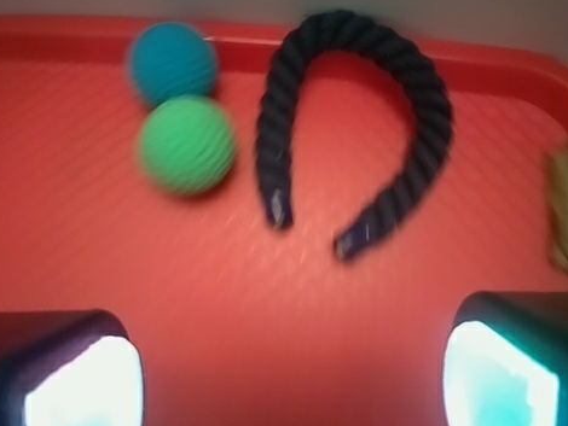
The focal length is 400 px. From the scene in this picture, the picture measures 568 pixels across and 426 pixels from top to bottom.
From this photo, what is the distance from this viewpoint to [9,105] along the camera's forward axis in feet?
0.683

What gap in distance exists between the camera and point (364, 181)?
194 mm

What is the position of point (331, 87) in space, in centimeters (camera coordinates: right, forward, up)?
(2.5, 20.7, 6.6)

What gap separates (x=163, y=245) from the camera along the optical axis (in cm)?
18.7

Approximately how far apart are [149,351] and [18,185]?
0.357 feet

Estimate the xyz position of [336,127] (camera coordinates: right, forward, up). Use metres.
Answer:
(0.027, 0.202, 0.043)

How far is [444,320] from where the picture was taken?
0.180m

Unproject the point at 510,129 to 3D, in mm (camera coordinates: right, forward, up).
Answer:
(117, 202, 43)

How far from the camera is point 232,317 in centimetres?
17.9

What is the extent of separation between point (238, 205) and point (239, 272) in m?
0.031

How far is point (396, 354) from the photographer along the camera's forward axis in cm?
17.6

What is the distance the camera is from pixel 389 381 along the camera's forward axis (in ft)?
0.568

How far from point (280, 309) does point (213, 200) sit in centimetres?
6.0

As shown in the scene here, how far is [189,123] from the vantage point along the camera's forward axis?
17.0cm

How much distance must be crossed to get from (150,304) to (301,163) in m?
0.097

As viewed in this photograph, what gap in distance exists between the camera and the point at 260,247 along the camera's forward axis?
187 millimetres

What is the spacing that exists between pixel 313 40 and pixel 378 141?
0.060 m

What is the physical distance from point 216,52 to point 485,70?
5.56 inches
